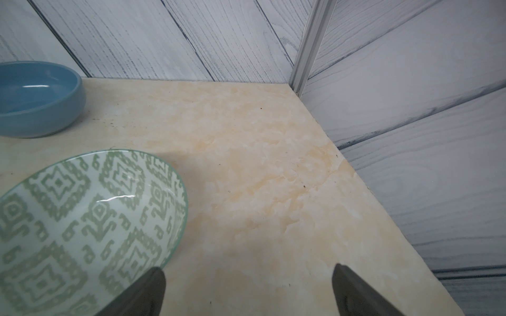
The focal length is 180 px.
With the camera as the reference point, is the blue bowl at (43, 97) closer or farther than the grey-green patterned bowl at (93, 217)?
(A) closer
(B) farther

B

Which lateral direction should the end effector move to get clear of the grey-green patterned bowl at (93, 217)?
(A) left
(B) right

B

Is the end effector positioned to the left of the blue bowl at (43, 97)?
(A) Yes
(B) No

B

